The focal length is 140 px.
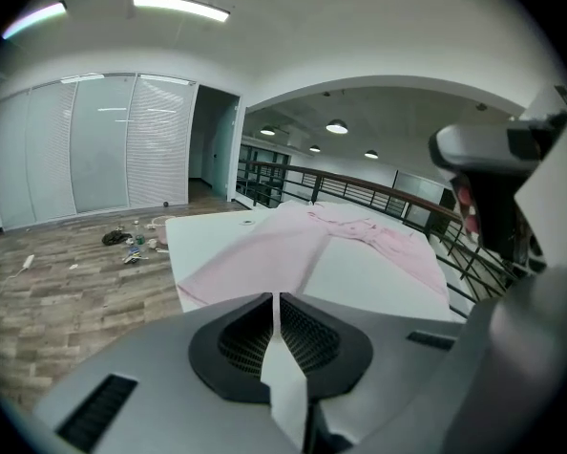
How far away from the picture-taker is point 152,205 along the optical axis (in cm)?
201.7

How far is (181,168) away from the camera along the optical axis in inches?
85.11

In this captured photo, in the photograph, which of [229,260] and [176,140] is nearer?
[229,260]

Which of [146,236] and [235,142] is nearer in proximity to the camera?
[146,236]

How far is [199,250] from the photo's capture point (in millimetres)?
229

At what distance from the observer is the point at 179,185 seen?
2.265 m

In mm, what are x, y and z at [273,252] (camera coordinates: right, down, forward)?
(-19, 50, 274)

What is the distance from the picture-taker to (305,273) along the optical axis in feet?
0.792

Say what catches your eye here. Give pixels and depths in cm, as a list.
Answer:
- sleeve [259, 260]: 24.6 cm

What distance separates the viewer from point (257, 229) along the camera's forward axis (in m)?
0.327

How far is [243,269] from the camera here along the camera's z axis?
0.219 m

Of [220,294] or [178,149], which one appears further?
[178,149]

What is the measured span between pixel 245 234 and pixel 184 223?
0.154 metres

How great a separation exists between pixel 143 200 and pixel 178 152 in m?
1.060

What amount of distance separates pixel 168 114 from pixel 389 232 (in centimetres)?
320.4

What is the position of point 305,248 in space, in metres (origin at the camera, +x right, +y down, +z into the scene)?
(0.049, 0.048, 0.311)

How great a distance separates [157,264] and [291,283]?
141.4 centimetres

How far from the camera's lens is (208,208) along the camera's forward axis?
2.443 metres
